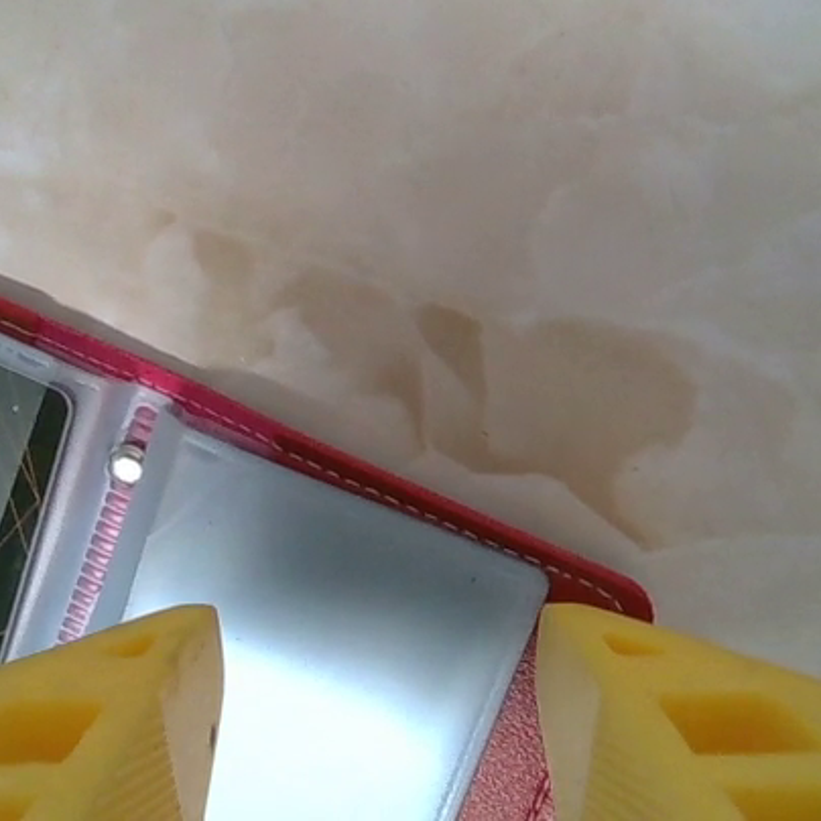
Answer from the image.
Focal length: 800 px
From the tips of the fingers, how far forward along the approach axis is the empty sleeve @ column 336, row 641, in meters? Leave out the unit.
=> 0.019
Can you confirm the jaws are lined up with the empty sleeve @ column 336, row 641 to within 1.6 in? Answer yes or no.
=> Yes.
